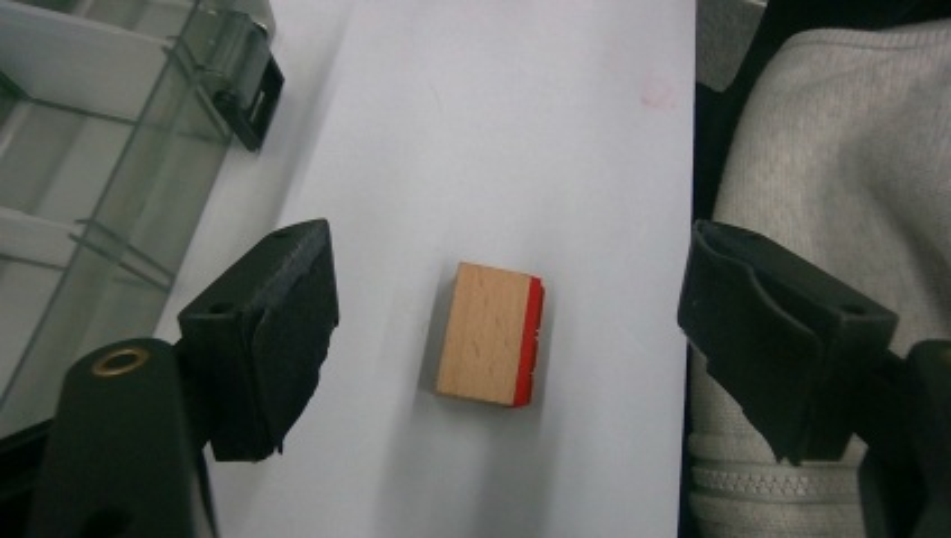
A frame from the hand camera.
[request] What does the wooden block measure across, in millimeters? Tell me briefly.
[reply] About 25 mm.
[request] i need the depth for the wooden block
I need it in millimeters. Tell me briefly.
[reply] Estimated at 128 mm.
[request] What's the overall length of the wooden block, in millimeters? Answer in a sentence.
[reply] It's 35 mm long.
